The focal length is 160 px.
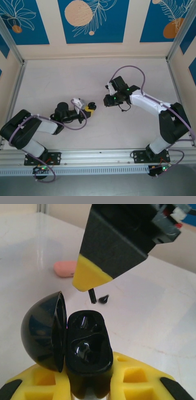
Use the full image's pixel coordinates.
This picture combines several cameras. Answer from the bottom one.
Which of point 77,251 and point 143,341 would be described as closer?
point 143,341

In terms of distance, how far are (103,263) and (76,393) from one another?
9.4 centimetres

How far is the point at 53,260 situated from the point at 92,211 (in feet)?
0.948

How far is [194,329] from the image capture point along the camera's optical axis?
0.322 m

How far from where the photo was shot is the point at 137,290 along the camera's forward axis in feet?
1.237

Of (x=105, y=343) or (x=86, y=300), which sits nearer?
(x=105, y=343)

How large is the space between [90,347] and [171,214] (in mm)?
106

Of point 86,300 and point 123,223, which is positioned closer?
point 123,223

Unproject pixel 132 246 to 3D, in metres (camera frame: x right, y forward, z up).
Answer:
(0.025, 0.120, 0.041)

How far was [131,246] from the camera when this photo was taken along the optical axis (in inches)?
4.72

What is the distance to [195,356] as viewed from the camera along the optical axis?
266 mm

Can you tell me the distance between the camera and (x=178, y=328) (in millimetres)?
310

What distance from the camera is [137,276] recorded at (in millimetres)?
432

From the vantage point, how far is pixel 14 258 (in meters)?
0.343

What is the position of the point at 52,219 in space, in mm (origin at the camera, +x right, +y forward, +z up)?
(-185, 637, 334)

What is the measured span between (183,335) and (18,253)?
38.8 cm

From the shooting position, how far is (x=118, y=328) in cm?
26.6
